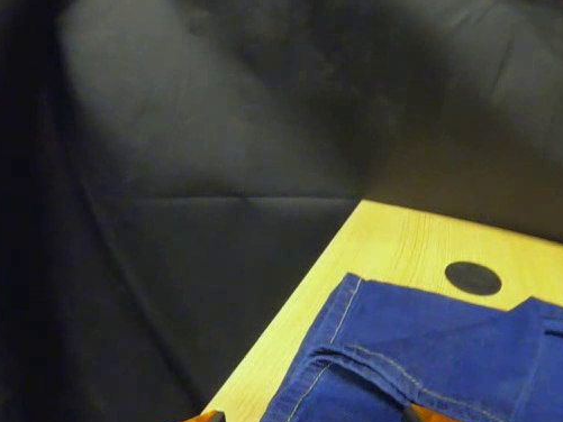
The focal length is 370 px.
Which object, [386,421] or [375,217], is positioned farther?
[375,217]

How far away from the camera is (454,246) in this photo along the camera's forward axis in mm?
345

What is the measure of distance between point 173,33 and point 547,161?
1.500 ft

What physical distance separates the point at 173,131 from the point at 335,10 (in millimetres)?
248

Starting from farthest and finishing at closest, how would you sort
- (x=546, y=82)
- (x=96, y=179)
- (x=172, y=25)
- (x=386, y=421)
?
(x=96, y=179), (x=172, y=25), (x=546, y=82), (x=386, y=421)

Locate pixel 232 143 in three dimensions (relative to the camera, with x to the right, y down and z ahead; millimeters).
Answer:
(-60, -93, 422)

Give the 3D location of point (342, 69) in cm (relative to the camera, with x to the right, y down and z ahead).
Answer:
(6.0, -17.5, 35.5)

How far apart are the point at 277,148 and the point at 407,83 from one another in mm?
168

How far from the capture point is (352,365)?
0.176 m

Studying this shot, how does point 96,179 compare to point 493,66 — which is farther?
point 96,179

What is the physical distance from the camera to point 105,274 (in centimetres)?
50.8

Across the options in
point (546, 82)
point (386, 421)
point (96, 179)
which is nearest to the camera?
point (386, 421)

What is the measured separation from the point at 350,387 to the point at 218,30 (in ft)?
1.367

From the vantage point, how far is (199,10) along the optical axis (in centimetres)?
36.0

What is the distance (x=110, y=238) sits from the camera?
0.504 m

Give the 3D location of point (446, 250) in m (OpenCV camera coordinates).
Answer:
(0.168, 0.042, 0.336)

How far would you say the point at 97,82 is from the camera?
42.1 cm

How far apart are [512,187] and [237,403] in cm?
36.3

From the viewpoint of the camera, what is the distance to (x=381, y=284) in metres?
0.269

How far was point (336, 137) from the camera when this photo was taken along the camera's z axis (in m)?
0.393

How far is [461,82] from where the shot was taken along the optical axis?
31.6 centimetres

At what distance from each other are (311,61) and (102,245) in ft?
1.349
